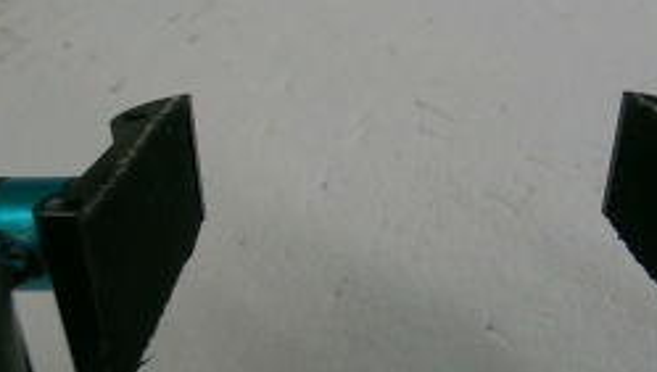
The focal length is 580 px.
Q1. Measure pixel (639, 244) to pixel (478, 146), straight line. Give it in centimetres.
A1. 7.4 cm

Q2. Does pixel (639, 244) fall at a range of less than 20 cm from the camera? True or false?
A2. True

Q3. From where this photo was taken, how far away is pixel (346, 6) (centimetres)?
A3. 21.1 cm

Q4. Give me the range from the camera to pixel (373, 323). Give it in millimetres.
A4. 137 mm

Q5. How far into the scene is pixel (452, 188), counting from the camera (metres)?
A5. 0.160 m

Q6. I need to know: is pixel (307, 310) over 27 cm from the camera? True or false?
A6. False

